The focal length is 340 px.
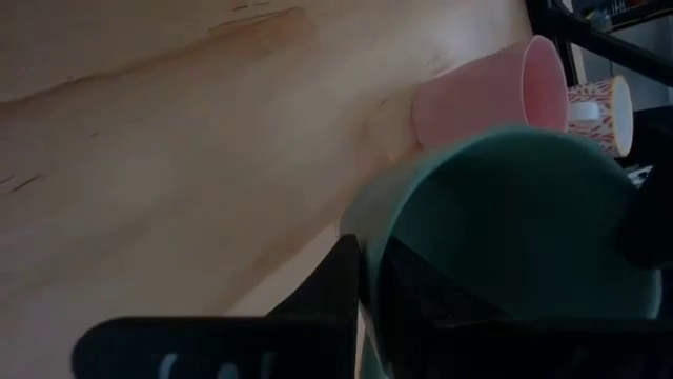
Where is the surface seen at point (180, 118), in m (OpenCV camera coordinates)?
(-0.085, -0.040, 0.181)

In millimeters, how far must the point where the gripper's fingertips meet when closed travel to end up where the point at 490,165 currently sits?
59

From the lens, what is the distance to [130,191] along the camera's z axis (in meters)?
0.17

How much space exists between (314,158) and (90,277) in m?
0.14

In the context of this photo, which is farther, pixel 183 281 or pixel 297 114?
pixel 297 114

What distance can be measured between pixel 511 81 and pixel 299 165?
0.511 feet

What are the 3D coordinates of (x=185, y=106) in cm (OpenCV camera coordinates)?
(-8.3, -4.6, 18.3)

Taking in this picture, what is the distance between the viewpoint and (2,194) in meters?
0.14

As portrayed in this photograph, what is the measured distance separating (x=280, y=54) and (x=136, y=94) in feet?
0.30

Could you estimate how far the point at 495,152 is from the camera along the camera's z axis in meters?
0.12

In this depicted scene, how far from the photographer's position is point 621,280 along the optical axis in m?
0.12

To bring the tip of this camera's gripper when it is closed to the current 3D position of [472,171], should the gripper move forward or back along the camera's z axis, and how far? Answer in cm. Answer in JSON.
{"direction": "forward", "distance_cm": 2.5}

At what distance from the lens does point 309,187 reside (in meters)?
0.23

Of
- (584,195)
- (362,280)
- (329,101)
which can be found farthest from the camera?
(329,101)

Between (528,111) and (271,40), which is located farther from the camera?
(528,111)

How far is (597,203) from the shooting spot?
11.6 cm

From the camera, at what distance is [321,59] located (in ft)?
0.79

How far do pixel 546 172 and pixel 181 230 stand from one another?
172 millimetres

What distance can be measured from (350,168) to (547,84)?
0.595 ft

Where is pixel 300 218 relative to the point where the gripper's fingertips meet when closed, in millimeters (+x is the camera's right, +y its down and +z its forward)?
(-36, -2, 119)

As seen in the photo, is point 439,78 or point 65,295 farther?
point 439,78

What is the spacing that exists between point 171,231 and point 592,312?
190 millimetres

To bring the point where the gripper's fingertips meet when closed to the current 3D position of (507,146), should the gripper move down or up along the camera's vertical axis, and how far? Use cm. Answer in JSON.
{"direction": "up", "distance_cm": 3.5}

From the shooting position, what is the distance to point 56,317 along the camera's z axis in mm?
148

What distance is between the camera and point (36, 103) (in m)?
0.14

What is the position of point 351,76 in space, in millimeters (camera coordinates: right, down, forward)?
(10, -89, 259)

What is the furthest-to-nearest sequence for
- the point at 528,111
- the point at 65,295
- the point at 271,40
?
the point at 528,111, the point at 271,40, the point at 65,295
